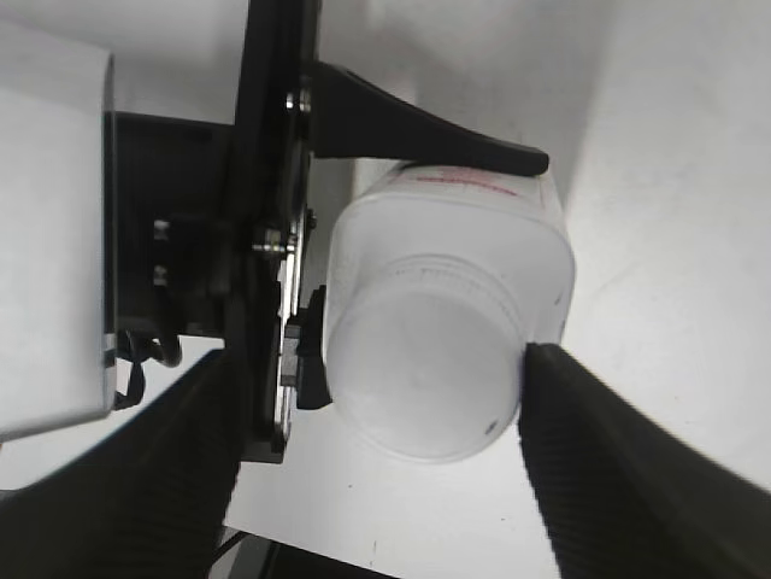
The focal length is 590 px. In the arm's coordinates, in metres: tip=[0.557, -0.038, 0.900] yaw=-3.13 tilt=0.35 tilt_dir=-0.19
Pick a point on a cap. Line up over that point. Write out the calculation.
Cap: at (422, 363)
Spot straight below the gripper: (382, 391)
Offset right in the picture ≈ 0.008 m
Offset up in the picture ≈ 0.007 m
Picture right, in the arm's axes = (cos(yaw), sin(yaw)) = (cos(-3.13), sin(-3.13)) = (-1.000, -0.012)
Picture up, in the arm's axes = (-sin(yaw), cos(yaw)) = (0.012, -1.000)
Move = offset right * picture right + offset up * picture up = 0.008 * (-1.000, -0.012) + 0.007 * (0.012, -1.000) = (-0.008, -0.007) m
New position = tip + move = (0.557, -0.038) + (-0.008, -0.007) = (0.549, -0.045) m
Length of the move = sqrt((-0.008)^2 + (-0.007)^2) = 0.011 m
Lined up before the move (within 0.02 m)? 0.011 < 0.02, so yes
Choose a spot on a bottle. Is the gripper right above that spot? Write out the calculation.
Bottle: at (482, 211)
Spot straight below the gripper: (382, 391)
Offset right in the picture ≈ 0.013 m
Offset up in the picture ≈ 0.031 m
Picture right, in the arm's axes = (cos(yaw), sin(yaw)) = (cos(-3.13), sin(-3.13)) = (-1.000, -0.012)
Picture up, in the arm's axes = (-sin(yaw), cos(yaw)) = (0.012, -1.000)
Move = offset right * picture right + offset up * picture up = 0.013 * (-1.000, -0.012) + 0.031 * (0.012, -1.000) = (-0.013, -0.031) m
New position = tip + move = (0.557, -0.038) + (-0.013, -0.031) = (0.544, -0.069) m
Length of the move = sqrt((-0.013)^2 + (-0.031)^2) = 0.034 m
Lined up (within 0.02 m)? 0.034 >= 0.02, so no
